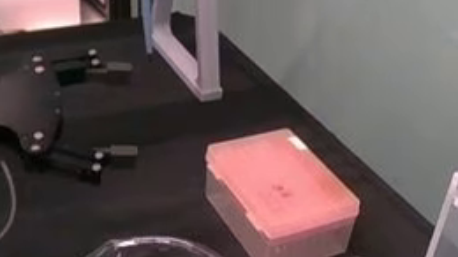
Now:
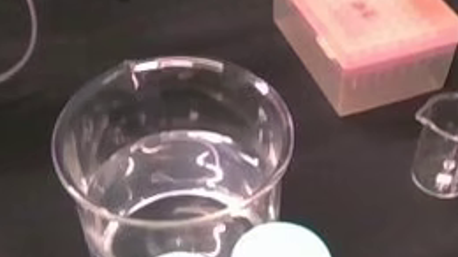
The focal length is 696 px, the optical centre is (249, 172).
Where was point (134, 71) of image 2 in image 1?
[117, 247]
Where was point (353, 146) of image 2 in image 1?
out of view
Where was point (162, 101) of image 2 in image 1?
out of view
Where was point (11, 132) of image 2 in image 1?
out of view
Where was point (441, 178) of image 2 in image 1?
out of view
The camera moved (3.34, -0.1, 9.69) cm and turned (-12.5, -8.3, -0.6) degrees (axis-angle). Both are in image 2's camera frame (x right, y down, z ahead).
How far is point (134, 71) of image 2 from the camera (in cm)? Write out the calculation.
In image 1: (117, 247)
Lens distortion: small
Corrected for the turn = (117, 247) rotated by (12.5, 8.3, 0.6) degrees = (220, 93)
Disparity in x = 220 - 134 = 86 px
Pixels from centre = 220 - 249 = -29 px
Depth = (focal length * move right - pixels from centre * move ahead) / disparity = (696 * 3.34 - (-29) * 9.69) / 86 = (2324.64 - (-281.01)) / 86 = 2605.65 / 86 = 30.3 cm
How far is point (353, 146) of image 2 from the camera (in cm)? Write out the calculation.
In image 1: out of view, so can't triangulate
Depth ~ 43.3 cm
